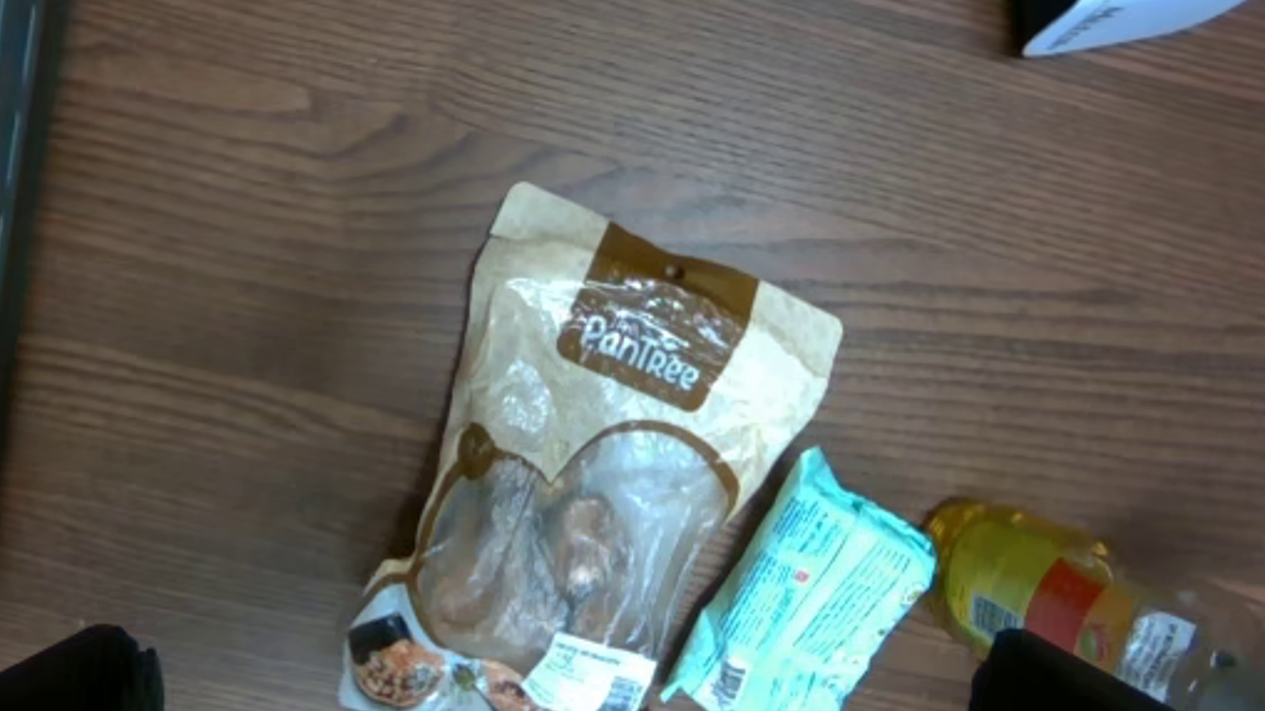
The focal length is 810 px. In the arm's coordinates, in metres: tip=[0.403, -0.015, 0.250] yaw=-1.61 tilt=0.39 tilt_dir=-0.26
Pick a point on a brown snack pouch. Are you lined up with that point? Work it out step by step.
Brown snack pouch: pixel (647, 364)
Spot straight below the gripper: (483, 428)
Gap right in the image ≈ 0.068 m
Gap up in the image ≈ 0.026 m
Image right, in the arm's axes = (cos(yaw), sin(yaw)) = (cos(-1.61), sin(-1.61)) = (-0.039, -0.999)
Image up, in the arm's axes = (-sin(yaw), cos(yaw)) = (0.999, -0.039)
Move = gap right × image right + gap up × image up = 0.068 × (-0.039, -0.999) + 0.026 × (0.999, -0.039) = (0.023, -0.069) m
Goal = tip + move = (0.403, -0.015) + (0.023, -0.069) = (0.426, -0.084) m
Length of the move = √(0.023² + (-0.069)²) = 0.073 m
Lined up (within 0.02 m)? 0.073 ≥ 0.02, so no
